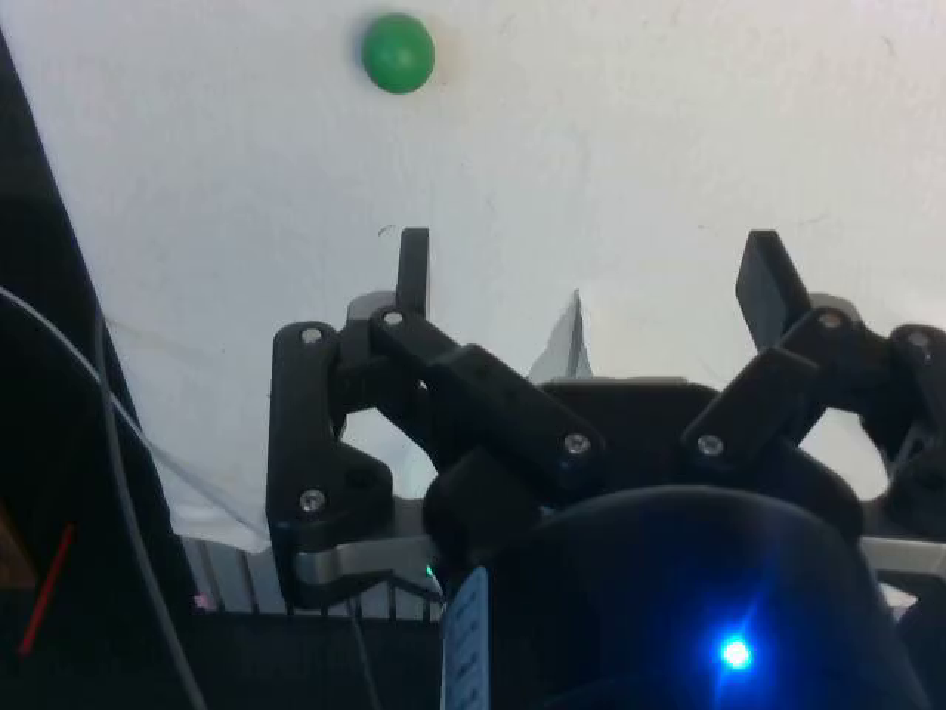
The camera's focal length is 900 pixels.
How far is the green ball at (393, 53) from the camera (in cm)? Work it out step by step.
Actual span ≈ 4.0 cm
Opposite edges: (362, 53), (433, 53)
Span in pixels = 433 - 362 = 71 px
Distance from the camera = focal length * actual span / span in pixels = 900 * 4.0 / 71 = 50.7 cm
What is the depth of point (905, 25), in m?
0.527
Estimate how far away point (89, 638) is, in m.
1.085
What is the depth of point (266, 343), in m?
0.729
